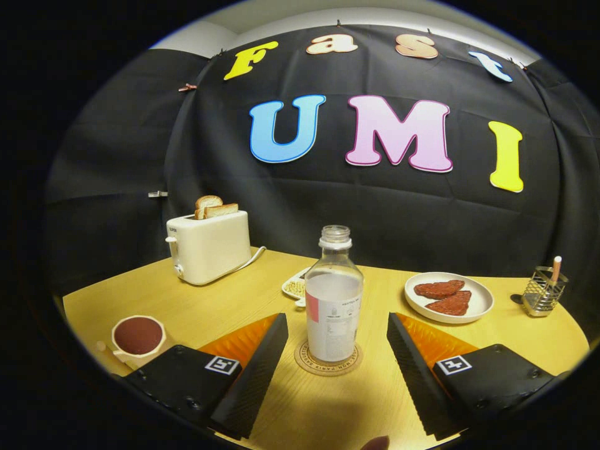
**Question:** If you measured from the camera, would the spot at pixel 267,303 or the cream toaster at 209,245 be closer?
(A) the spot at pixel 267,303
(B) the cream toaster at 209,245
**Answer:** A

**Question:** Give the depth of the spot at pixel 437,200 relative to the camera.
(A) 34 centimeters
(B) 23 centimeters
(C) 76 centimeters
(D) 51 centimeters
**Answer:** D

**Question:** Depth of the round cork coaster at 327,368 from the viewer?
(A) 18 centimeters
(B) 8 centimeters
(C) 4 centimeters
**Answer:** A

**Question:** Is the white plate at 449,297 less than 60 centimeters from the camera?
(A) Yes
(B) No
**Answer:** A

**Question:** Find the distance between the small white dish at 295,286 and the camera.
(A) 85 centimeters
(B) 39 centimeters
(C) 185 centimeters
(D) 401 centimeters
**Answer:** B

